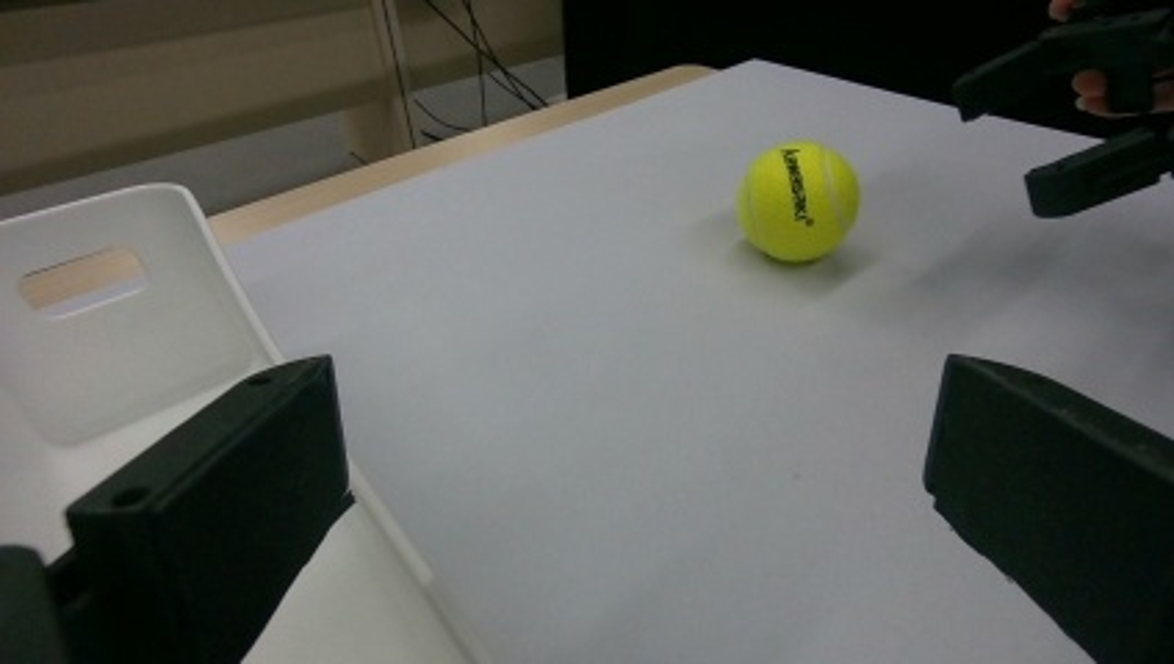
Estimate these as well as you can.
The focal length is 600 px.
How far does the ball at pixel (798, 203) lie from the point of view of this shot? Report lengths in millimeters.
That's 322 mm.
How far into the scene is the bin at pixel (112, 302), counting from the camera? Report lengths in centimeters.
It's 25.4 cm away.
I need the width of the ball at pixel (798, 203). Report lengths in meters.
About 0.065 m.
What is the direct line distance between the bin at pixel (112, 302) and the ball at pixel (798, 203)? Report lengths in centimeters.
It's about 32.9 cm.
